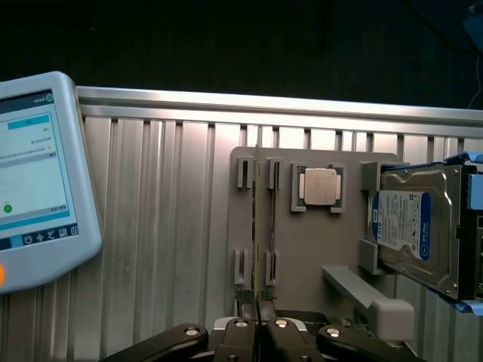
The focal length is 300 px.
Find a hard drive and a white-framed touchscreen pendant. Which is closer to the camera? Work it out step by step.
Hard drive: at (413, 227), depth ≈ 27.3 cm
White-framed touchscreen pendant: at (37, 174), depth ≈ 32.3 cm
Comparison: 27.3 < 32.3
Answer: hard drive
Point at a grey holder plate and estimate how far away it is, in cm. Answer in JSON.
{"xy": [309, 249], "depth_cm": 36.5}
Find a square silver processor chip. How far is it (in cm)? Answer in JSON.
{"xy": [319, 185], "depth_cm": 35.3}
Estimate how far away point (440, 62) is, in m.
1.252
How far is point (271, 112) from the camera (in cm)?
37.4
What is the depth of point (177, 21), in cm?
117.9
